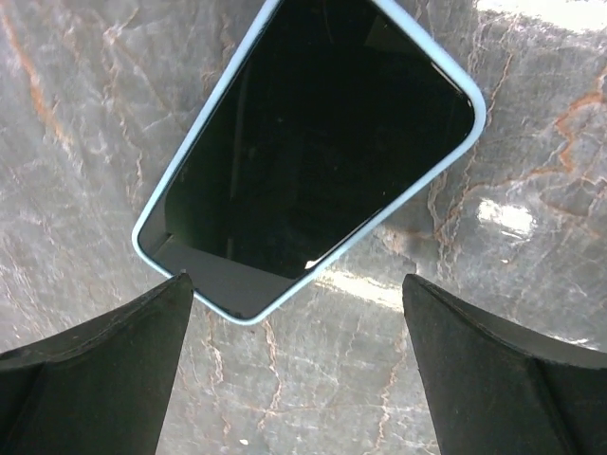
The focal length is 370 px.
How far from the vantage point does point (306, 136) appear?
0.131 meters

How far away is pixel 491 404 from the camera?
80 mm

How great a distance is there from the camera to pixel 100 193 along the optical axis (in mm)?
182

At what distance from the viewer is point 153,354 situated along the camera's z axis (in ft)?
0.356

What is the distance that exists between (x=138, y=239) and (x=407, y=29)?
144 millimetres

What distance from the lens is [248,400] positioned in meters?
0.250

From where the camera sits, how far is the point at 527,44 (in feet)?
0.352

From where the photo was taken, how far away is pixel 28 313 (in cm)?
26.2

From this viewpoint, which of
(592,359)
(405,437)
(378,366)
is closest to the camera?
(592,359)

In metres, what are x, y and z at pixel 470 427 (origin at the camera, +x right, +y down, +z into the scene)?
(0.041, 0.049, 0.090)

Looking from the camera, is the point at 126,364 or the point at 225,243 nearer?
the point at 126,364

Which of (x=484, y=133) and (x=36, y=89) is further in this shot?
(x=36, y=89)

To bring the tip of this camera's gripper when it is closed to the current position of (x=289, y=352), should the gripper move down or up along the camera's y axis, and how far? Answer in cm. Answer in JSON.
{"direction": "down", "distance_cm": 5.0}

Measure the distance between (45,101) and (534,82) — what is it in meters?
0.191

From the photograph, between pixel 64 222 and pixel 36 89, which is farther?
pixel 64 222

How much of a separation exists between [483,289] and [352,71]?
105 mm

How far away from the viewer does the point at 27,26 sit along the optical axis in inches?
5.68

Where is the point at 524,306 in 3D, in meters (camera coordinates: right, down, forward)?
(0.094, 0.033, 0.155)

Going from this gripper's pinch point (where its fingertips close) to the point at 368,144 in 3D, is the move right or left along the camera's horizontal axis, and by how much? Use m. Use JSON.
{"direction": "right", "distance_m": 0.025}

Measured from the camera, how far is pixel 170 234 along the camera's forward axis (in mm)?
171

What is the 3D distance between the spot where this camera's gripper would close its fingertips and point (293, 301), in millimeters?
43

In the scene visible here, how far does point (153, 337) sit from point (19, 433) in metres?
0.048

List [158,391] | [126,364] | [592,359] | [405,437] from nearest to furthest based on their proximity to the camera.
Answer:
1. [592,359]
2. [126,364]
3. [158,391]
4. [405,437]

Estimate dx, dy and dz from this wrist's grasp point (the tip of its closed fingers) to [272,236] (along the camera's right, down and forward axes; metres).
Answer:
(-0.011, -0.017, 0.011)

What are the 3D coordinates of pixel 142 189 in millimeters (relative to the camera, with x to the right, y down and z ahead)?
(-75, -18, 174)

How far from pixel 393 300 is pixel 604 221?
8.5 centimetres

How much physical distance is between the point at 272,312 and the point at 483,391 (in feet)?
0.415
